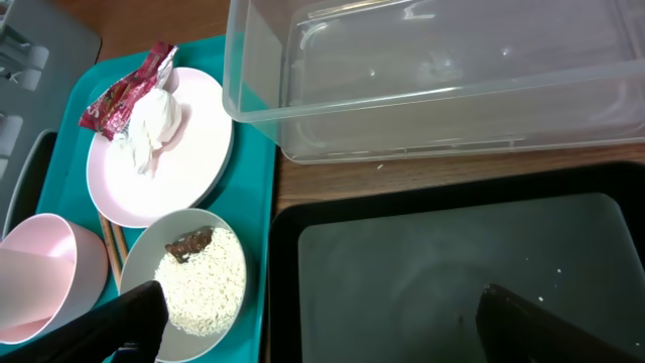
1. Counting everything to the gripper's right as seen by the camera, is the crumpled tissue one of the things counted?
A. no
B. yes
A.
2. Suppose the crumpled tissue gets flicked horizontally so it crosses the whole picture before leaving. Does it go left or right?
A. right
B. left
A.
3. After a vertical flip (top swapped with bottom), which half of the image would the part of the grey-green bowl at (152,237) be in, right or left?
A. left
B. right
A.
